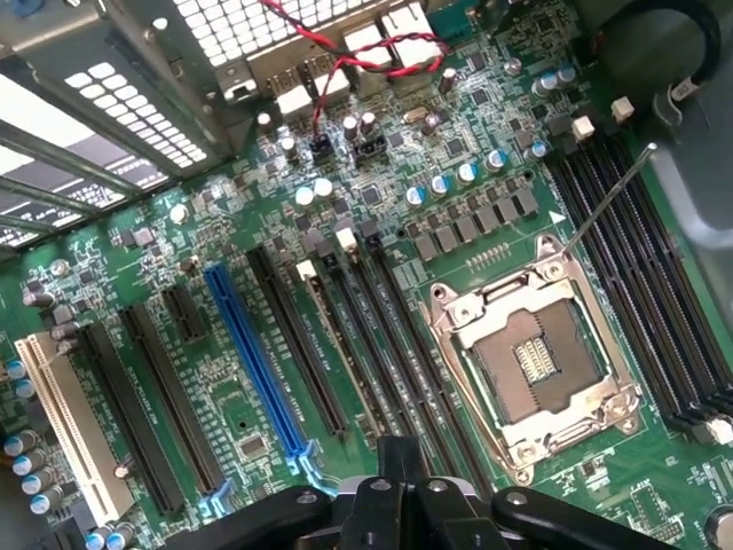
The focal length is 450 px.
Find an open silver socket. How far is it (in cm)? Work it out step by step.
Location: (531, 361)
Edges: (497, 280), (576, 442)
Size in the image = sqrt((576 - 497)**2 + (442 - 280)**2) = 180 px
Actual size ~ 8.3 cm
Depth = focal length * actual size / size in the image = 450 * 8.3 / 180 = 20.8 cm
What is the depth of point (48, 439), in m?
0.201
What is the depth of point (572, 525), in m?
0.083
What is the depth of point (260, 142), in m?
0.209
